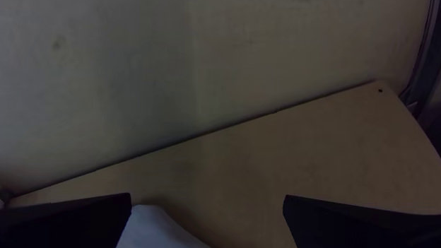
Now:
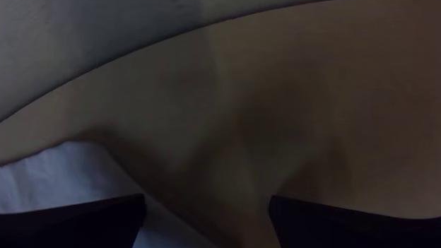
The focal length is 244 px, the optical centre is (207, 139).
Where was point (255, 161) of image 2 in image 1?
[215, 204]
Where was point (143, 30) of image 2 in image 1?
[162, 139]
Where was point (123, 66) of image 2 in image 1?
[152, 159]
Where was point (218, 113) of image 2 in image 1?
[199, 184]
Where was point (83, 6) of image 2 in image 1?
[131, 125]
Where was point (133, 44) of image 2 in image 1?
[156, 146]
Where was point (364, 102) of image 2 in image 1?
[272, 174]
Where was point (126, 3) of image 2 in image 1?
[154, 125]
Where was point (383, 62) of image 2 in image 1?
[287, 150]
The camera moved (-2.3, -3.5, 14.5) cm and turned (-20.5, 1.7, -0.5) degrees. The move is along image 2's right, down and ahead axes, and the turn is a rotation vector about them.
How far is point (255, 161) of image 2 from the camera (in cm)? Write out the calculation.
Match in image 1: (215, 204)
Lens distortion: small
With the camera's turn undone = (215, 204) rotated by (20.5, -1.7, 0.5) degrees = (207, 115)
Disparity in x = 207 - 255 = -48 px
Pixels from centre = 207 - 207 = 0 px
Depth = (focal length * move right - pixels from centre * move ahead) / disparity = (244 * (-2.3) - 0 * 14.5) / (-48) = (-561.2 - 0) / (-48) = -561.2 / (-48) = 11.7 cm
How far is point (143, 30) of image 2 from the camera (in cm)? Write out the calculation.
Match in image 1: (162, 139)
Lens distortion: too large to triangulate
Depth ~ 16.1 cm
